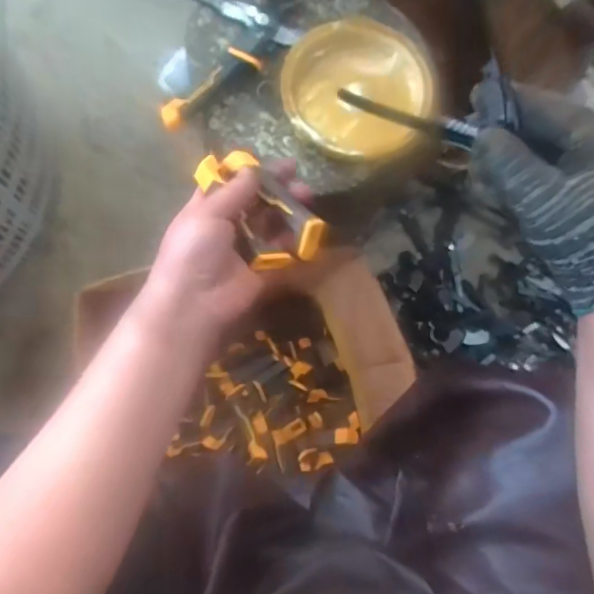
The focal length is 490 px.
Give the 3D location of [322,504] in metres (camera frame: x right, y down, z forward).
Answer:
(0.026, 0.209, 0.492)

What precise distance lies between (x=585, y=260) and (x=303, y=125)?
0.246m

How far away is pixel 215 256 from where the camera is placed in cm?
32.2

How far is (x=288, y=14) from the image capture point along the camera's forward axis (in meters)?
0.466

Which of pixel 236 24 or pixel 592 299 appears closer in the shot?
pixel 592 299

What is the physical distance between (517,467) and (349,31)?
15.65 inches

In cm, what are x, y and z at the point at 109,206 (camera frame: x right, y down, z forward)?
(-29.9, -14.4, 77.7)

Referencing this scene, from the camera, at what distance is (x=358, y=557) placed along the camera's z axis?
0.410m

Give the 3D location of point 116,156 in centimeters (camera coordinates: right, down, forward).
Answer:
(-28.9, -22.6, 78.3)

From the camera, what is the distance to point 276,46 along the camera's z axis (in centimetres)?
45.3

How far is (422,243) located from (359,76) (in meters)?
0.355

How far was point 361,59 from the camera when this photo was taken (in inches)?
17.87

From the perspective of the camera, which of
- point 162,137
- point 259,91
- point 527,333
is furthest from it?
point 162,137

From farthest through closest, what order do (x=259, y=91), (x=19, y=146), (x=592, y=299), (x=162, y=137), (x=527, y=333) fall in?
(x=162, y=137)
(x=527, y=333)
(x=19, y=146)
(x=259, y=91)
(x=592, y=299)

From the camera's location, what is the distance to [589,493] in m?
0.314

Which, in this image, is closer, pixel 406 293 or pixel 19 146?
pixel 19 146

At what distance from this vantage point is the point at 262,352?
2.194 feet

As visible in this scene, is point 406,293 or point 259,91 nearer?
point 259,91

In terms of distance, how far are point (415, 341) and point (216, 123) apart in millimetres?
407

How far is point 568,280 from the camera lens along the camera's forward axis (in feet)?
0.979

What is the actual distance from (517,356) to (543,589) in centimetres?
38.4

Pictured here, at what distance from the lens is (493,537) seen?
363mm

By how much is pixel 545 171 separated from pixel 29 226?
65.0 centimetres
